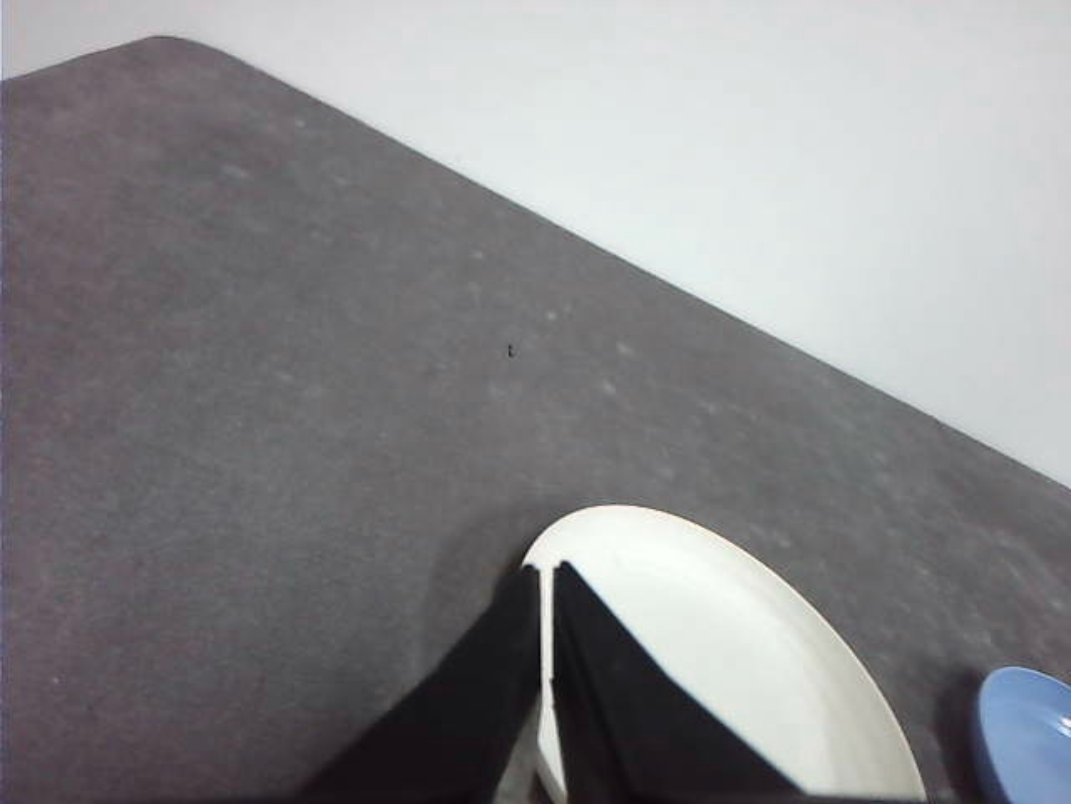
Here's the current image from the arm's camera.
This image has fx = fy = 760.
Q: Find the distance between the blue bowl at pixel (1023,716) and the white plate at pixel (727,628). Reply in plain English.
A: The straight-line distance between the blue bowl at pixel (1023,716) and the white plate at pixel (727,628) is 0.212 m.
